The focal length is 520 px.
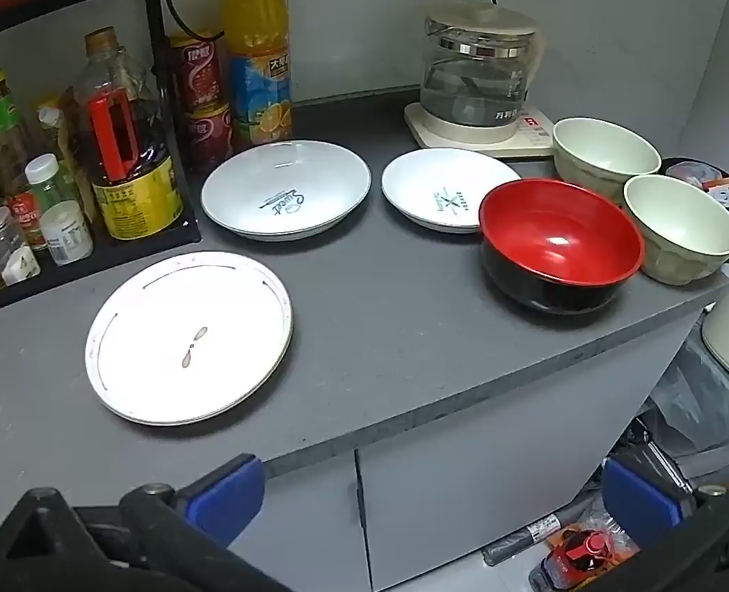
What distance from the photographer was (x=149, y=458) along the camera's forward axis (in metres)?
0.386

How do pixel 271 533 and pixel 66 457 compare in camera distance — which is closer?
pixel 66 457

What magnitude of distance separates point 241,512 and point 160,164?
47.7cm

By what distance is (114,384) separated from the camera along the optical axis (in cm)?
41.4

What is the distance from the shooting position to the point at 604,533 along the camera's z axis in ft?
2.843

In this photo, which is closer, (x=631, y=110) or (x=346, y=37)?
(x=346, y=37)

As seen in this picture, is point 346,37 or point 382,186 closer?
point 382,186

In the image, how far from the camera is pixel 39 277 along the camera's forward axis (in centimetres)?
51.9

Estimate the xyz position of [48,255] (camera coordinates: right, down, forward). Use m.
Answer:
(-0.391, -0.055, 0.553)

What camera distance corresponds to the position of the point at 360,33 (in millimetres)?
687

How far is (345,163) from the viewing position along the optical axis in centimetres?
63.1

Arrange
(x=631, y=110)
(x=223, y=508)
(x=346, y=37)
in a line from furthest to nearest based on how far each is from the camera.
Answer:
(x=631, y=110), (x=346, y=37), (x=223, y=508)

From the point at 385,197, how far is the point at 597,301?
29.5 cm

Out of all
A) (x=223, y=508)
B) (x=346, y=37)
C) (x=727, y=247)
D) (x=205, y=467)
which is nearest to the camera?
(x=223, y=508)

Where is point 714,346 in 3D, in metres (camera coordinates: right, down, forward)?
(0.590, 0.078, 0.734)

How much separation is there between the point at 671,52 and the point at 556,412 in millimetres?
852

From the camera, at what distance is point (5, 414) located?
0.412 metres

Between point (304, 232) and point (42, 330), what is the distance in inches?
12.26

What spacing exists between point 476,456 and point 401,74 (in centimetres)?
56.8

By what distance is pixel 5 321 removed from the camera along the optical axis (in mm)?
498

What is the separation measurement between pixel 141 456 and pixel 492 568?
0.868 metres

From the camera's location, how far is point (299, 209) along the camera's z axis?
0.608 m

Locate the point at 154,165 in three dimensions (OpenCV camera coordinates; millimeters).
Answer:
(-225, -138, 509)
